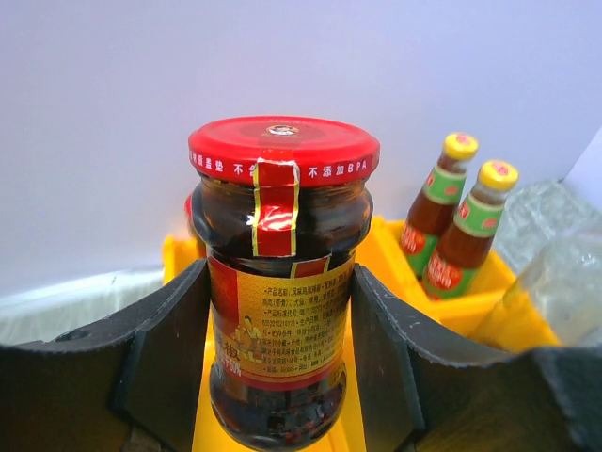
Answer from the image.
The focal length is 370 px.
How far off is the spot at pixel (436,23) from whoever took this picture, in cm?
37.8cm
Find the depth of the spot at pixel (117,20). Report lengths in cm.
27.6cm
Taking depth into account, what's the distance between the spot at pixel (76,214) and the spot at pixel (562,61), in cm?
62.5cm
